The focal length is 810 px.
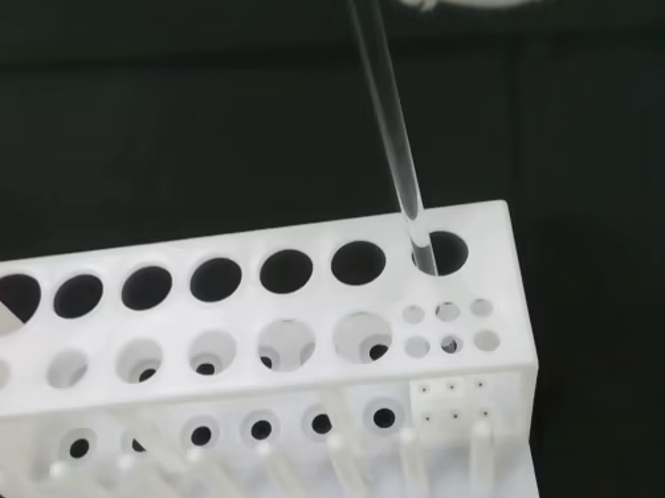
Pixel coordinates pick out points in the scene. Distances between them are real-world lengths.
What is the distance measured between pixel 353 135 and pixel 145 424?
0.213m

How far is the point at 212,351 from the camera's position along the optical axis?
328 millimetres

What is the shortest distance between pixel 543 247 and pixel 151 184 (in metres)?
0.221

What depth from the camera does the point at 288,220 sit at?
0.440 m

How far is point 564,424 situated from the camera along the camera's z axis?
361 millimetres

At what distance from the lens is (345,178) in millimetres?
449

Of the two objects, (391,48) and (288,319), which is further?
(391,48)

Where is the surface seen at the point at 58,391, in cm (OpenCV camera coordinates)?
(-10.4, 5.4, 30.7)

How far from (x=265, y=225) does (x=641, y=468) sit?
21.9 centimetres

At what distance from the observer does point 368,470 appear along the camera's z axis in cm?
35.8

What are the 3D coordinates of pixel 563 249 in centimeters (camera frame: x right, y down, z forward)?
(11.5, 0.0, 40.6)

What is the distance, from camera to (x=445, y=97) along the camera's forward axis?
1.540 feet

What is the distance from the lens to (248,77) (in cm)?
50.0

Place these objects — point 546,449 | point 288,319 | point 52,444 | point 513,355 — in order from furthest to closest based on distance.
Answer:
point 52,444 > point 546,449 > point 288,319 > point 513,355

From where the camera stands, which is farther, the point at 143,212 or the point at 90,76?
the point at 90,76

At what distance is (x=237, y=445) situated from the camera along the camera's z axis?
37.5 cm

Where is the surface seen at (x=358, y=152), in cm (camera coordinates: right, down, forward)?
(1.5, -5.4, 45.7)

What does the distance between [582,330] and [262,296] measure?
160mm

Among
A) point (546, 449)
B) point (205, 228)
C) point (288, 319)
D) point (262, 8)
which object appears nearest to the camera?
point (288, 319)

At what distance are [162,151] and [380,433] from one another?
21.8 centimetres

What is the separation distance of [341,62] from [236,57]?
0.222ft

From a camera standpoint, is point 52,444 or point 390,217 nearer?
point 390,217

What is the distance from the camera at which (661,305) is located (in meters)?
0.384
